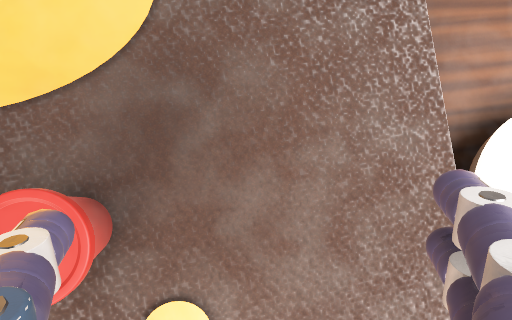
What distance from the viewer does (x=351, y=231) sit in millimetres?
294

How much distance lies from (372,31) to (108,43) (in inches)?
9.00

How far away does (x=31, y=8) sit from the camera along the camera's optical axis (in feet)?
0.870

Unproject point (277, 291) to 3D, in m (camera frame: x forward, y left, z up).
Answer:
(0.283, -0.018, -0.111)

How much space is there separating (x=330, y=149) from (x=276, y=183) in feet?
0.186

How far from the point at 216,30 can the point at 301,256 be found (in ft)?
0.678

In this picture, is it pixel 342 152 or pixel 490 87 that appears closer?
pixel 342 152

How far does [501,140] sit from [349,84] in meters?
0.178

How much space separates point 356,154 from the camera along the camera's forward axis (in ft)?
0.976

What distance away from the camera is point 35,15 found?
0.265 m

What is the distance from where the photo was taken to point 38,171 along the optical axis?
0.264m

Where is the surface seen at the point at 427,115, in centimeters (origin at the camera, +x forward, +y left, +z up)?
(30.8, -15.7, 4.1)

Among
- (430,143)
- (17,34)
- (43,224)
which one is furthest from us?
(430,143)

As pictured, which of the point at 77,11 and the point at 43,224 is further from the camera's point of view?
the point at 77,11

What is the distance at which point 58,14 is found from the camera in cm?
26.8

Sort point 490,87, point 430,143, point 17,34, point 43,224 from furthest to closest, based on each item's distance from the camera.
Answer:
point 490,87 → point 430,143 → point 17,34 → point 43,224

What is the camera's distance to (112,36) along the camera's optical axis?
272 millimetres

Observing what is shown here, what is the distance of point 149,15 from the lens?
0.917 ft

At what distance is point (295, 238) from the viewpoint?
28.7cm

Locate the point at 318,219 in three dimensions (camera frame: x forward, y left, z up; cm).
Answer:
(29.1, -5.4, -5.2)

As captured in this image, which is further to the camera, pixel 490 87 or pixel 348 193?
pixel 490 87

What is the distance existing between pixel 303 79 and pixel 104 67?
0.547 feet

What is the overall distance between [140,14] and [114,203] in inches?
6.14
